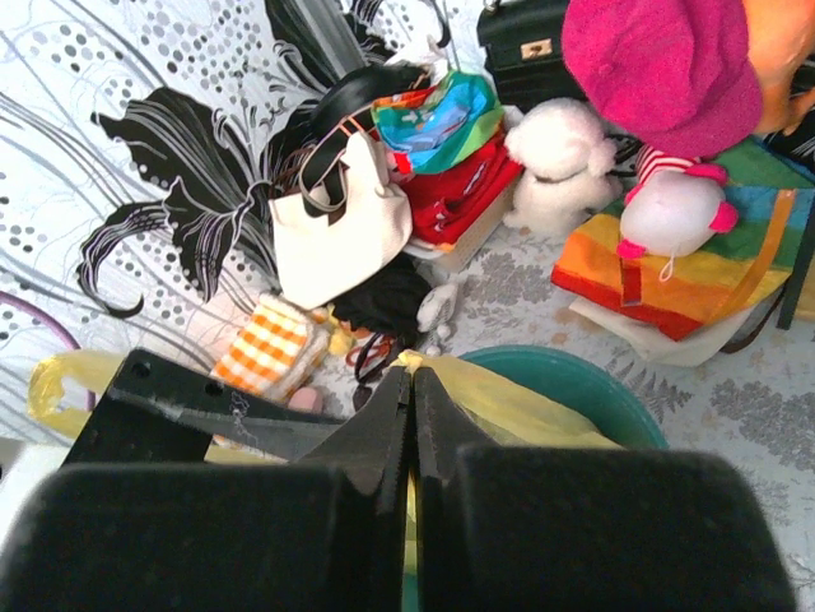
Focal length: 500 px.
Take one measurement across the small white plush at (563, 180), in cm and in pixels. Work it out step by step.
True size ≈ 20.9 cm
Endpoints: (562, 235), (565, 98)
Apparent size = sqrt((565 - 562)^2 + (235 - 98)^2) = 137 px
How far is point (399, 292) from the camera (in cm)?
80.3
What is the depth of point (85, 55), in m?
0.634
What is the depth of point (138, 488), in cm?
3.4
